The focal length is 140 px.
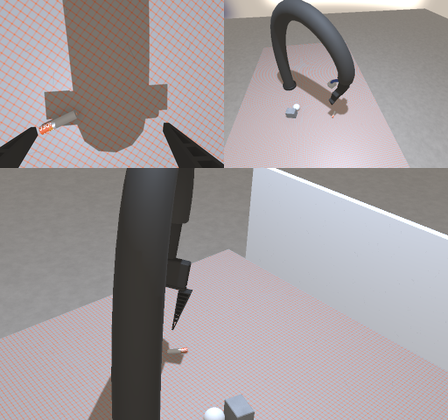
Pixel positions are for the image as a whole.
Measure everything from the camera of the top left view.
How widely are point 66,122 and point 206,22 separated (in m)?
0.216

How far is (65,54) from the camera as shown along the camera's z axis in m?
0.161

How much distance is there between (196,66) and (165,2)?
90 millimetres

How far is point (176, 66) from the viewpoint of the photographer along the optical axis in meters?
0.176

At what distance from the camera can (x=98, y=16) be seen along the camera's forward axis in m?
0.162

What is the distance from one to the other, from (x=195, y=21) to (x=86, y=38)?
0.140 meters

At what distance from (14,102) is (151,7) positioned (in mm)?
200

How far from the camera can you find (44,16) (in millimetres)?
156

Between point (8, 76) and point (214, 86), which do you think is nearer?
point (8, 76)

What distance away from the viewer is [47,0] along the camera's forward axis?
0.155 meters

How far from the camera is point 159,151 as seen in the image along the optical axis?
18.2 cm

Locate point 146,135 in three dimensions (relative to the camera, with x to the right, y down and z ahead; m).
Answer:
(0.046, 0.067, 0.178)

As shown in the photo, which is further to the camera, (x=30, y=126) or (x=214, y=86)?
(x=214, y=86)

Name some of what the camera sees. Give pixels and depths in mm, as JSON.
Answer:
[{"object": "battery", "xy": [58, 122], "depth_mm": 155}]

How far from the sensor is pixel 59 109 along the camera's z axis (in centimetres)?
16.5

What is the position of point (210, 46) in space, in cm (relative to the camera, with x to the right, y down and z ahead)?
(13.0, -4.9, 17.9)

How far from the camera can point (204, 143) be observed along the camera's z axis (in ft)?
0.615
